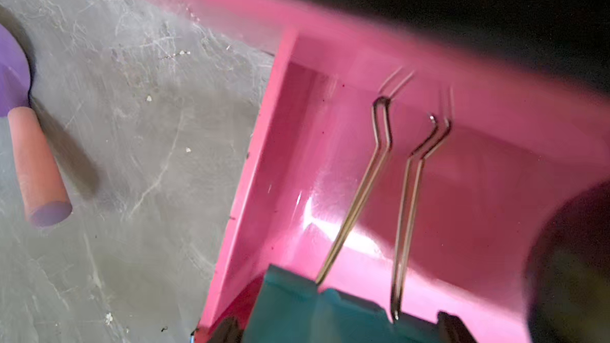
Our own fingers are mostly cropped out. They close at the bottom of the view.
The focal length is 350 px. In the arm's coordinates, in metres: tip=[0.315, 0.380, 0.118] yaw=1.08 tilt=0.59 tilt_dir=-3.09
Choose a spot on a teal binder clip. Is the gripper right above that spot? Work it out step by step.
Teal binder clip: pixel (332, 333)
Where the gripper would land: (335, 333)
Gap right in the picture ≈ 0.003 m
Gap up in the picture ≈ 0.005 m
Picture right, in the arm's axes = (cos(yaw), sin(yaw)) = (cos(1.08), sin(1.08)) = (0.471, 0.882)
Picture up, in the arm's axes = (-sin(yaw), cos(yaw)) = (-0.882, 0.471)
Move = gap right × picture right + gap up × picture up = 0.003 × (0.471, 0.882) + 0.005 × (-0.882, 0.471) = (-0.003, 0.005) m
Target = tip + move = (0.315, 0.380) + (-0.003, 0.005) = (0.312, 0.385) m
Length of the move = √((-0.003)² + 0.005²) = 0.006 m
Lined up (within 0.02 m)? 0.006 < 0.02, so yes
